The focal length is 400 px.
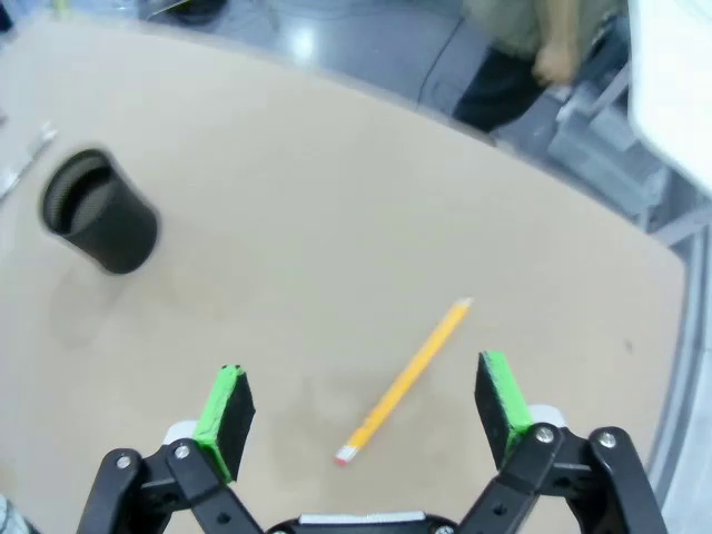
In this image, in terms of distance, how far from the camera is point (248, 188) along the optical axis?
375mm

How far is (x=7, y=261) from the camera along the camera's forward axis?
0.342m

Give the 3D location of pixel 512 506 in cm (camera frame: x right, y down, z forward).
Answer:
(3.2, 4.7, 6.9)

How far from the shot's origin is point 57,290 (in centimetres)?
33.6

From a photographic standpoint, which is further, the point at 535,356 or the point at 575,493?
the point at 535,356

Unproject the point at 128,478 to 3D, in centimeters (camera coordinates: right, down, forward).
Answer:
(-5.5, 4.9, 7.7)

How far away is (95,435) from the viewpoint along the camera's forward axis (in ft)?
0.976

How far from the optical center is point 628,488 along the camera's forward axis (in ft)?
0.217

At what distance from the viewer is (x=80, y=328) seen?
0.327 meters

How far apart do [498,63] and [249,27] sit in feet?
4.443

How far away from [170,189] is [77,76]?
0.944 feet

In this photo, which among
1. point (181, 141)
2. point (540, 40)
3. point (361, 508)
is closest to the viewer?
point (361, 508)

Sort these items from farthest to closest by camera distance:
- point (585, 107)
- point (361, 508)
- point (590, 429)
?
point (585, 107)
point (590, 429)
point (361, 508)

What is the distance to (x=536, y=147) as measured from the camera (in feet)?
4.950

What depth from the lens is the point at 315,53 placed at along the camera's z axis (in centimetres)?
157.9

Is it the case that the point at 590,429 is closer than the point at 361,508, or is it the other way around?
the point at 361,508

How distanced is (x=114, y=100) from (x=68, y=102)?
0.085 meters

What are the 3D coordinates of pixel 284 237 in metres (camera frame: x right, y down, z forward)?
(-0.066, -0.034, 0.361)

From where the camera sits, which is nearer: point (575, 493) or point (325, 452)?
point (575, 493)

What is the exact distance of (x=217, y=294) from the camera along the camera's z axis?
0.344 m

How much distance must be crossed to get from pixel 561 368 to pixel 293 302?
253 mm

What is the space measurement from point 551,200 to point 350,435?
1.003ft

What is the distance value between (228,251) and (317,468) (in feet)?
0.673
